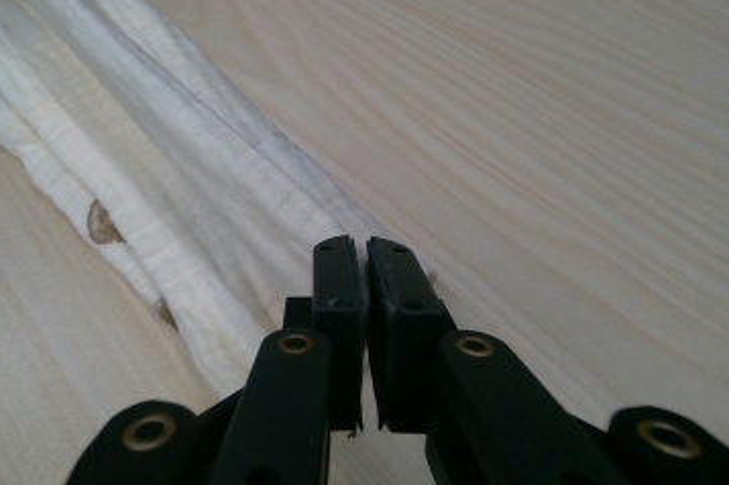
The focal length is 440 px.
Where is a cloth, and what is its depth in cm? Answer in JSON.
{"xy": [184, 188], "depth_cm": 16.5}
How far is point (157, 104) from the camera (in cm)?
18.2
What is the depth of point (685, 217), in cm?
16.6
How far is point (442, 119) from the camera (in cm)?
18.9
